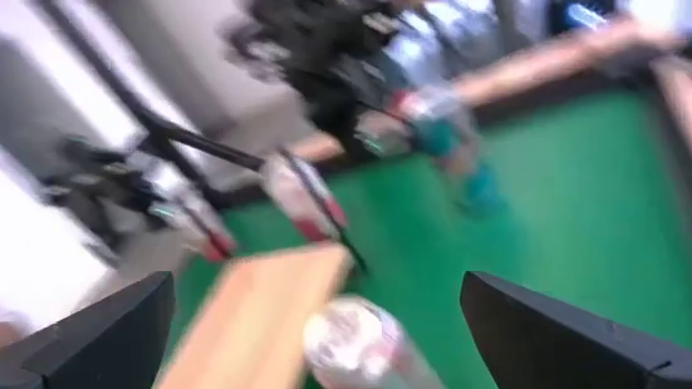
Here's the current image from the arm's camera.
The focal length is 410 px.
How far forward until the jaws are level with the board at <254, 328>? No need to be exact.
12 in
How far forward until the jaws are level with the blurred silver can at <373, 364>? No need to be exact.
4 in
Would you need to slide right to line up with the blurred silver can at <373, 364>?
yes
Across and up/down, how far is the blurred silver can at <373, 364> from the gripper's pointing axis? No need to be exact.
right by 2 in; down by 4 in
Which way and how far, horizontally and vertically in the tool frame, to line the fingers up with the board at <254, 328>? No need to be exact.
left by 2 in; down by 8 in
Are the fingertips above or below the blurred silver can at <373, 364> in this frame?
above
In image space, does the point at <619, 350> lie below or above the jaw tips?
below
